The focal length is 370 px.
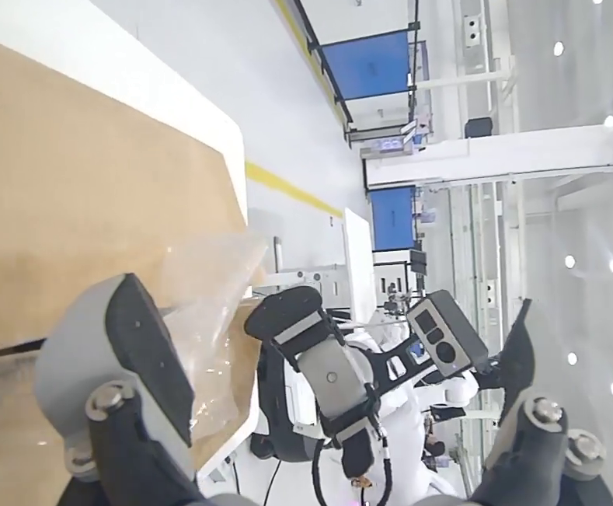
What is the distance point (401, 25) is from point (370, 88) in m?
1.398

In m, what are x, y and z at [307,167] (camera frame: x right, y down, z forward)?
(0.016, -0.842, 3.751)

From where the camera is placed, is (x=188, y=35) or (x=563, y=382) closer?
(x=563, y=382)

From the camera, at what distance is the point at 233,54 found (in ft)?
7.596

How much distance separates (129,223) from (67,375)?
0.491 ft

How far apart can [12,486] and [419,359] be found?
29.2 centimetres

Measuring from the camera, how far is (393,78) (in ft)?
16.295

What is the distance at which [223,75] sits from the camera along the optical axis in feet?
7.141

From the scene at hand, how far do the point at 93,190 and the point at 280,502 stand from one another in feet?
8.912

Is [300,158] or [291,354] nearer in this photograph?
[291,354]

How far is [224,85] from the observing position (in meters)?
2.166

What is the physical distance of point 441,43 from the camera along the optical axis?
5569 mm

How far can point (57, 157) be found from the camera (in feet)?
0.577

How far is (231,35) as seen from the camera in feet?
7.529

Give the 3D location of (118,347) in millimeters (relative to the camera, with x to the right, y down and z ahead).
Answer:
(-41, 21, 82)

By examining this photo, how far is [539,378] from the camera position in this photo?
0.079 m

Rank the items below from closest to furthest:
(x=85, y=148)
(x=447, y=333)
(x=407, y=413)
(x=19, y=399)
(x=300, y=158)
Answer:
(x=19, y=399) < (x=85, y=148) < (x=447, y=333) < (x=407, y=413) < (x=300, y=158)

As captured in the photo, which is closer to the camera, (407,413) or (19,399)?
(19,399)

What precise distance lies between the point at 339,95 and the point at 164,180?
559.1 centimetres

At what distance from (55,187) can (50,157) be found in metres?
0.013

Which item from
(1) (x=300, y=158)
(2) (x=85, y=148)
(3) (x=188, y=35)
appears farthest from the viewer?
(1) (x=300, y=158)

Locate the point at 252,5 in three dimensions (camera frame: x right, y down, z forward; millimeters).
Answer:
(-370, -1674, 2629)

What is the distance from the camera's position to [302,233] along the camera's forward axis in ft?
11.494
